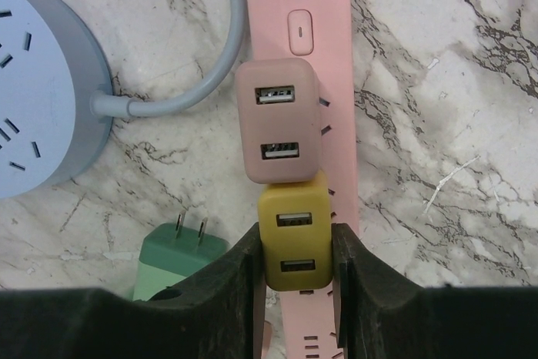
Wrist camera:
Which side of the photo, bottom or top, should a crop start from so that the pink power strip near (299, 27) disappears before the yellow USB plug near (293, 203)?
top
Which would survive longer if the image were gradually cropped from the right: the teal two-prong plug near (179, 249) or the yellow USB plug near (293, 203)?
the teal two-prong plug
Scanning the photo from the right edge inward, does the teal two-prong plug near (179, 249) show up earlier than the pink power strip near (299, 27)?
no
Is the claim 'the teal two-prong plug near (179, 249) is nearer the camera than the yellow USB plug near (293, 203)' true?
no
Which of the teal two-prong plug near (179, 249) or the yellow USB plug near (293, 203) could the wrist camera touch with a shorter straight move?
the yellow USB plug
